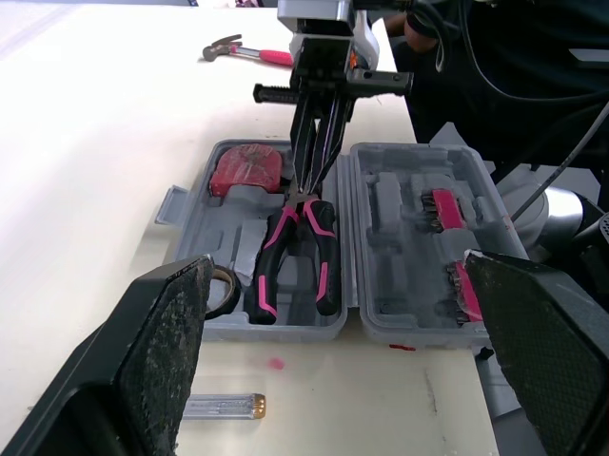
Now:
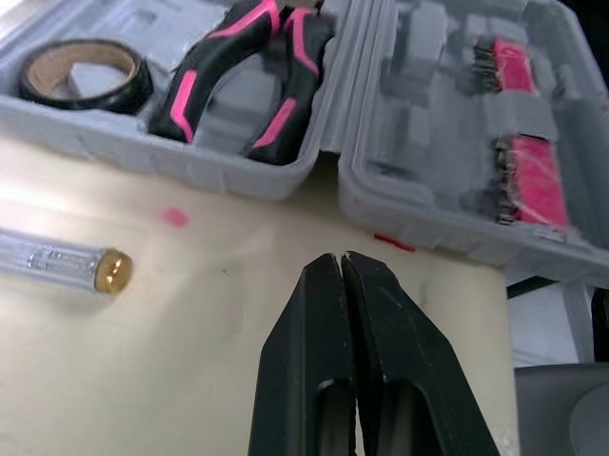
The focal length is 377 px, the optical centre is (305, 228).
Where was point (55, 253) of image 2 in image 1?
[227, 403]
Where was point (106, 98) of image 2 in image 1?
[224, 305]
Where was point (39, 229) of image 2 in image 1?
[206, 390]
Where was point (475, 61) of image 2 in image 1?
[423, 207]
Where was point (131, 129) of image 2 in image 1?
[246, 323]
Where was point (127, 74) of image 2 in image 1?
[227, 284]
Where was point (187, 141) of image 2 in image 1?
[273, 318]
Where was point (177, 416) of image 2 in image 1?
out of view
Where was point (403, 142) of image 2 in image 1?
[392, 281]
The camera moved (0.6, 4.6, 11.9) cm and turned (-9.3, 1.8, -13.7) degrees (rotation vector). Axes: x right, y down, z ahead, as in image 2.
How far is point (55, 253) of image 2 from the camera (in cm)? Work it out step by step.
In image 1: (227, 403)
Lens distortion: small
Corrected for the turn = (227, 403) rotated by (9.3, -1.8, 13.7) degrees = (189, 312)
Shift in x = 189 − 55 = 134 px
Pixels from centre = 189 − 305 = -116 px
Depth = (focal length × move right − pixels from centre × move ahead) / shift = (377 × 0.6 − (-116) × 11.9) / 134 = (226.2 − (-1380.4)) / 134 = 1606.6 / 134 = 12.0 cm
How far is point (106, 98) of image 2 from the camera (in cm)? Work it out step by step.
In image 1: (224, 305)
Lens distortion: small
Corrected for the turn = (224, 305) rotated by (9.3, -1.8, 13.7) degrees = (204, 221)
Shift in y = 221 − 98 = 123 px
Pixels from centre = 221 − 228 = -7 px
Depth = (focal length × move down − pixels from centre × move ahead) / shift = (377 × 4.6 − (-7) × 11.9) / 123 = (1734.2 − (-83.3)) / 123 = 1817.5 / 123 = 14.8 cm
